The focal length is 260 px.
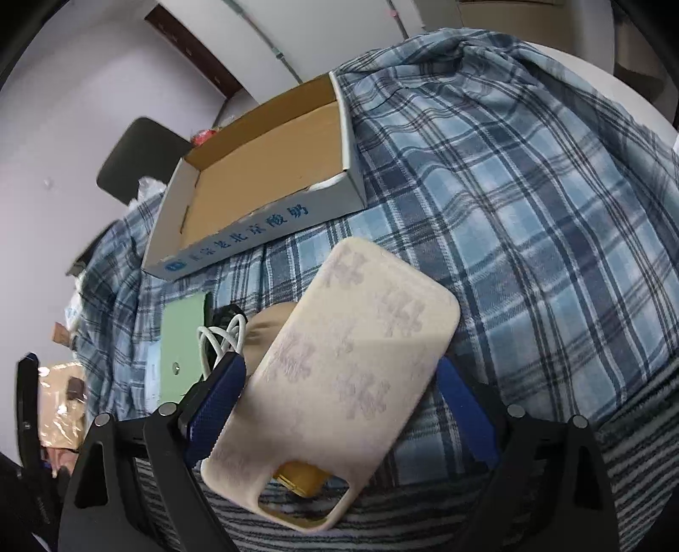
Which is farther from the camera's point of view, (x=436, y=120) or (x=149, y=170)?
(x=149, y=170)

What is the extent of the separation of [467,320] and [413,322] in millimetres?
37

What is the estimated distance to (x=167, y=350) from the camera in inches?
6.88

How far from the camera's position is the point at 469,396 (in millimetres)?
76

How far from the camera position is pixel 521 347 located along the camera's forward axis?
10.4 cm

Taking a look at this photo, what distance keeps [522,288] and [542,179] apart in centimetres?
8.5

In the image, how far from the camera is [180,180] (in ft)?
0.951

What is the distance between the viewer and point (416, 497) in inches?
3.87

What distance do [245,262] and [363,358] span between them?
147 millimetres

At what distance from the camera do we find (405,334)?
109 mm

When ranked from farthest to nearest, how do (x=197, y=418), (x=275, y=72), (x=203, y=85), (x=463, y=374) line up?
(x=203, y=85)
(x=275, y=72)
(x=463, y=374)
(x=197, y=418)

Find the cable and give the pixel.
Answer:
(225,340)

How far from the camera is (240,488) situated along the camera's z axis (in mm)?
85

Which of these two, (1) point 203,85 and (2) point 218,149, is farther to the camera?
(1) point 203,85

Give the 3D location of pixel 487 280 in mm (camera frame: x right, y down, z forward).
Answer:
(79, -2, 123)

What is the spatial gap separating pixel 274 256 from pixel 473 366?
15.9cm

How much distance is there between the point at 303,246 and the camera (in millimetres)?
191

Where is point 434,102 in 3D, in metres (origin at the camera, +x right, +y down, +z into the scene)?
(0.089, -0.167, 0.187)
